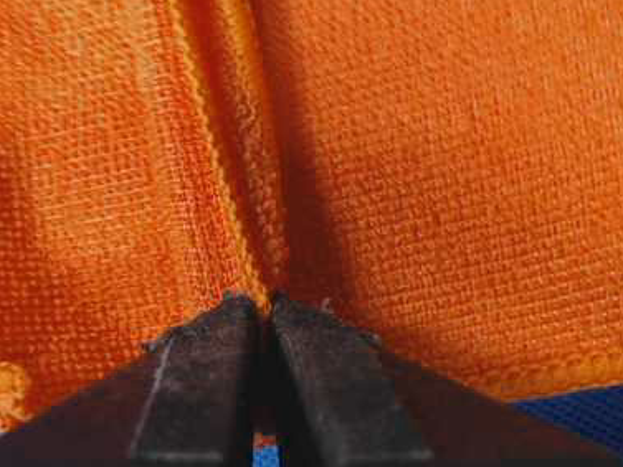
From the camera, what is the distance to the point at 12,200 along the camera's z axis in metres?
0.180

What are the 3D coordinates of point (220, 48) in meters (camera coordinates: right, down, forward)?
(-0.015, -0.031, 0.183)

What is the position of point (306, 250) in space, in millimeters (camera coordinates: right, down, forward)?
(-1, 3, 181)

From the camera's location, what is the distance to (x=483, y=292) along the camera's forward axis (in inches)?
7.02

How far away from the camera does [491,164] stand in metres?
0.182

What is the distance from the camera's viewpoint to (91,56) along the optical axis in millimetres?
184

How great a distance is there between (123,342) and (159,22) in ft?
0.178

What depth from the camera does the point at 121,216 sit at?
0.587ft

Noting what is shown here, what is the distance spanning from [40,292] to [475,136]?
3.04 inches

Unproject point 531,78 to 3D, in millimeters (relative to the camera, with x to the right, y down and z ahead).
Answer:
(37, -26, 184)

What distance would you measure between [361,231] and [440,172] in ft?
0.054

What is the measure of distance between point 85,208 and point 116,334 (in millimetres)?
22

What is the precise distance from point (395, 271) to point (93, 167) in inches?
2.12

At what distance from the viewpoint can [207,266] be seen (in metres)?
0.174

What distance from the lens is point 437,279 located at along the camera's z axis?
17.9 centimetres

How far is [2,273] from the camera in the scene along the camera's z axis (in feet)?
0.582

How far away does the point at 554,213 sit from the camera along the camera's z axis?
180mm
